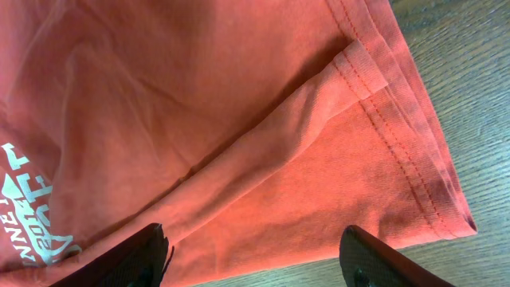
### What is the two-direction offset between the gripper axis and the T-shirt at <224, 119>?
Left 2 cm and up 1 cm.

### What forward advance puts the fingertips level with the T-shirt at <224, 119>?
9 cm.

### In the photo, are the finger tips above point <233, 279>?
Yes.

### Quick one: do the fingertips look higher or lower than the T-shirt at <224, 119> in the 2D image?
Lower.

